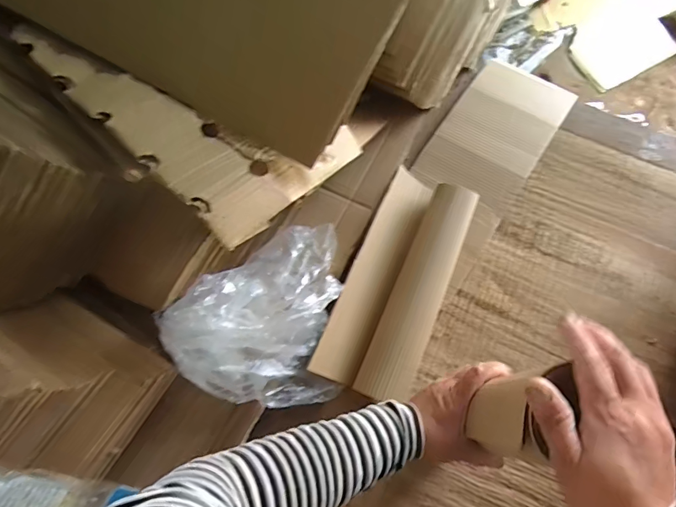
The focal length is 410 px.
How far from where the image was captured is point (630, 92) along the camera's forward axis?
147.2cm

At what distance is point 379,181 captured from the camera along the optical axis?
737 mm

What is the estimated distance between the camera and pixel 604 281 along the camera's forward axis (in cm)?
69.7

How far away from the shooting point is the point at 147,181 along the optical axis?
0.575 meters

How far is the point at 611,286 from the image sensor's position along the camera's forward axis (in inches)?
27.27

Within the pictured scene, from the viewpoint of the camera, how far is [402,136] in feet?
2.477

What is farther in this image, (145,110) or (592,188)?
(592,188)

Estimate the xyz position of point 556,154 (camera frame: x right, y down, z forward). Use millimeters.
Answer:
(435, -196, 780)

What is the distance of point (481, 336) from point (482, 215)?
224 millimetres

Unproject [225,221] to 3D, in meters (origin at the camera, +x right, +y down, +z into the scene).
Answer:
(-0.130, -0.038, 0.496)

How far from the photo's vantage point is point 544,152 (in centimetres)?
77.9

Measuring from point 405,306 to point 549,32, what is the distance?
1503mm

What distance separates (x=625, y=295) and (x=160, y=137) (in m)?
0.774

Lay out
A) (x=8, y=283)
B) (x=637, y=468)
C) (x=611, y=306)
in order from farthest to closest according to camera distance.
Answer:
(x=611, y=306)
(x=8, y=283)
(x=637, y=468)

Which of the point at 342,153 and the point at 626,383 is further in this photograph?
the point at 342,153

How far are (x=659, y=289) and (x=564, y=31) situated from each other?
1.328 metres

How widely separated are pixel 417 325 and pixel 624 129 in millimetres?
606

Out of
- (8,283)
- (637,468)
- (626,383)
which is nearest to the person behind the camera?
(637,468)

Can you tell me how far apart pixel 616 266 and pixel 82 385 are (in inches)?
33.22

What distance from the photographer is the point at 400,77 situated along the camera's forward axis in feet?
2.328

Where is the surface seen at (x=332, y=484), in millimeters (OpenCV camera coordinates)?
(-4, 223, 400)

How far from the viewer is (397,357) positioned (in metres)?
0.641

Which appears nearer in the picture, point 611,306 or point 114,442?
point 114,442
